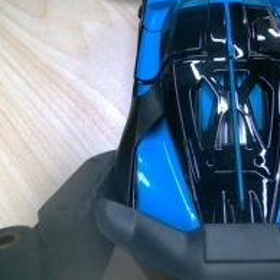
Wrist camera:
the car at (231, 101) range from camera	0.078 m
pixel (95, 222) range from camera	0.073 m
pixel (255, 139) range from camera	0.070 m
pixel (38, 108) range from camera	0.141 m
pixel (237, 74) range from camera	0.082 m
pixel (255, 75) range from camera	0.078 m
